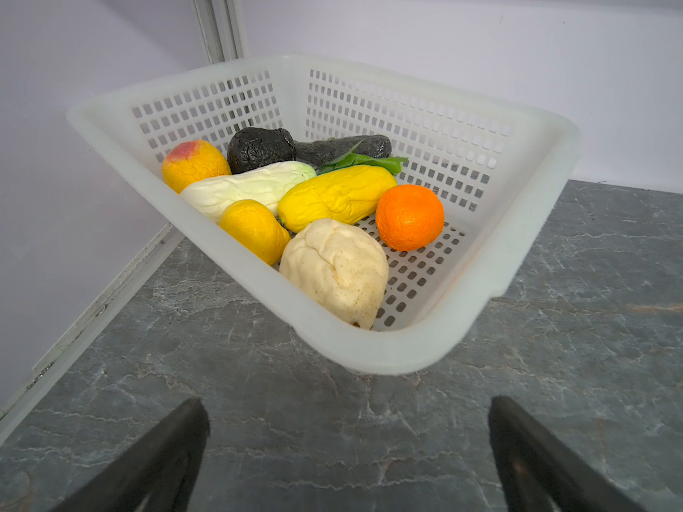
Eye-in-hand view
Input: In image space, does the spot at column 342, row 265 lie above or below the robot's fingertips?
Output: above
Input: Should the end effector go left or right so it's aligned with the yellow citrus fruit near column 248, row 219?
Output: left
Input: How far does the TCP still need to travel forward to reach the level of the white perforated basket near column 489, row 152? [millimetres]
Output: about 208 millimetres
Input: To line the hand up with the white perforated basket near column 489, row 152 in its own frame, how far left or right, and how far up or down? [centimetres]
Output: right: 13.6 centimetres, up: 4.7 centimetres
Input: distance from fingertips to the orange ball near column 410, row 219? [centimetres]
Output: about 17.2 centimetres
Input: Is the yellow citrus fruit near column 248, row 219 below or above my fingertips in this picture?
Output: above
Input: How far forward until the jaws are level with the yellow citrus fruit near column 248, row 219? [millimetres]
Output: about 147 millimetres
